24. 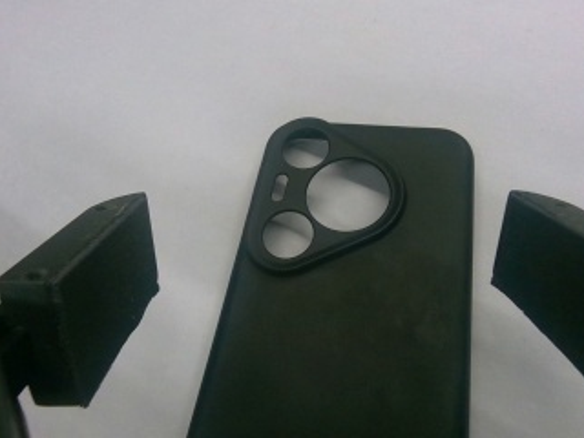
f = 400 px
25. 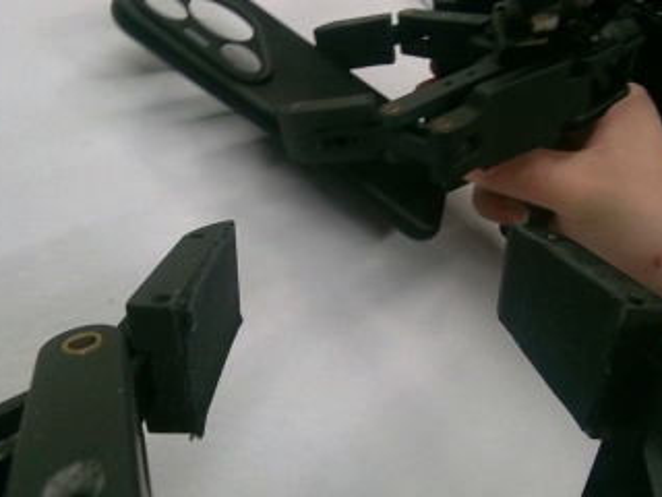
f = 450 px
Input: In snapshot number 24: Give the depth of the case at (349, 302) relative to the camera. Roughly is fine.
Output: Around 12 centimetres.
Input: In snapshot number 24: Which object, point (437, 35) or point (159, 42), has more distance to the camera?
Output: Point (159, 42).
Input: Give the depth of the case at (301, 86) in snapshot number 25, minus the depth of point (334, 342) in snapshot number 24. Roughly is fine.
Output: 9 centimetres.
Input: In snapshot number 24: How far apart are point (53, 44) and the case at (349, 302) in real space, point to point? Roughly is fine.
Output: Around 23 centimetres.
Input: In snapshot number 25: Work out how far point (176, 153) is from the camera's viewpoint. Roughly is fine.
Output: Around 19 centimetres.
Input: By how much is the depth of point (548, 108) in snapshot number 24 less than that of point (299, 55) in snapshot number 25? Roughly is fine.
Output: 7 centimetres.
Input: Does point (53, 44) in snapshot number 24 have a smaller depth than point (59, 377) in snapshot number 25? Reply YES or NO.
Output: NO.
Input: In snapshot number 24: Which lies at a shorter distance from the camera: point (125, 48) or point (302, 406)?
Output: Point (302, 406).
